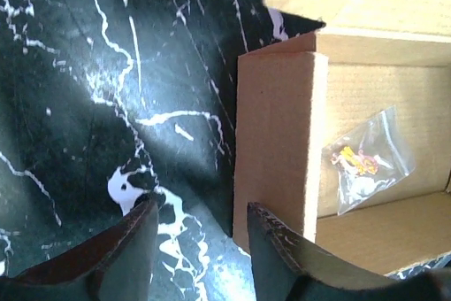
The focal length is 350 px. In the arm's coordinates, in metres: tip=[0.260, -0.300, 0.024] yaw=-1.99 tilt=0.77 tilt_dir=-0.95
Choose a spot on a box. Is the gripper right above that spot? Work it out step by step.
Box: pixel (379, 68)
Going straight down, the gripper lands at: (189, 201)
Gap right in the image: about 0.113 m
Gap up in the image: about 0.063 m
Image right, in the arm's axes = (cos(yaw), sin(yaw)) = (cos(-1.99), sin(-1.99)) = (-0.407, -0.913)
Image up, in the arm's axes = (-sin(yaw), cos(yaw)) = (0.913, -0.407)
Move = gap right * image right + gap up * image up = 0.113 * (-0.407, -0.913) + 0.063 * (0.913, -0.407) = (0.012, -0.129) m
Target = tip + move = (0.260, -0.300) + (0.012, -0.129) = (0.272, -0.429) m
Distance to move = sqrt(0.012^2 + (-0.129)^2) = 0.130 m
Lined up (within 0.02 m)? 0.130 >= 0.02, so no
